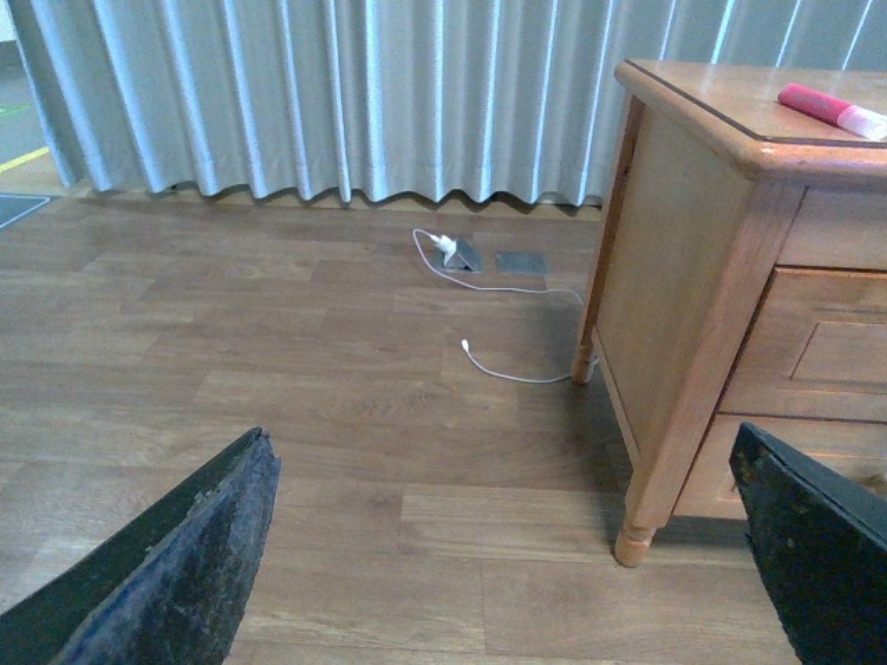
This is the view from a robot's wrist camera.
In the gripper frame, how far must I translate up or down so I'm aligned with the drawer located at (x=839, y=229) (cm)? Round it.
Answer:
down: 6 cm
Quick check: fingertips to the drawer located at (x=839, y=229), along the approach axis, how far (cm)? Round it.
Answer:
roughly 32 cm
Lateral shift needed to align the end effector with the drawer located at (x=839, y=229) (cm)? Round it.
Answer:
right: 29 cm
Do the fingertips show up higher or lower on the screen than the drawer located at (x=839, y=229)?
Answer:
lower
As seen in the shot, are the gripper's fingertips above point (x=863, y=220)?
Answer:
no
